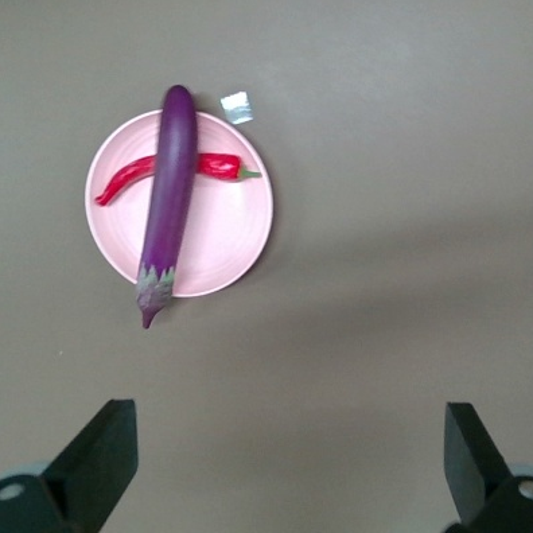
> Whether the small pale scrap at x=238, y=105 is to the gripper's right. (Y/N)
N.
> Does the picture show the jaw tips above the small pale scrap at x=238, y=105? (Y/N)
N.
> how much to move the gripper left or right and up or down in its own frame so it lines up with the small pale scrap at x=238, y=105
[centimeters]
To line the gripper up with the small pale scrap at x=238, y=105 in its own frame, it should move 8.2 centimeters left and 14.4 centimeters up.
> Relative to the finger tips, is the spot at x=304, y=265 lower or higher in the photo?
The spot at x=304, y=265 is higher in the photo.
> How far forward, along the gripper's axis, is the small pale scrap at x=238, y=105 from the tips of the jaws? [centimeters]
Counting only the direction the gripper points, the small pale scrap at x=238, y=105 is ahead of the jaw tips by 39.9 centimeters.
